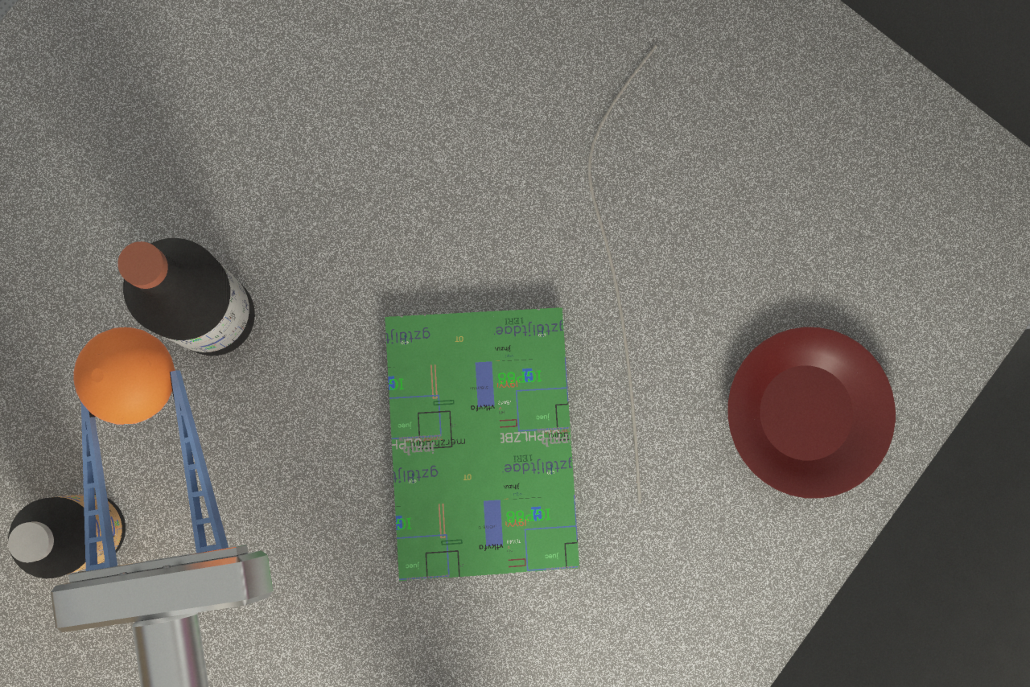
distance camera to the plate at [811, 413]: 46.3 in
the bottle at [186, 295] depth from viewpoint: 36.3 in
camera depth of the book at [481, 443]: 44.7 in
pixel [472, 424] z-depth: 44.8 in
the book at [481, 443]–the plate at [811, 413] distance: 12.3 in
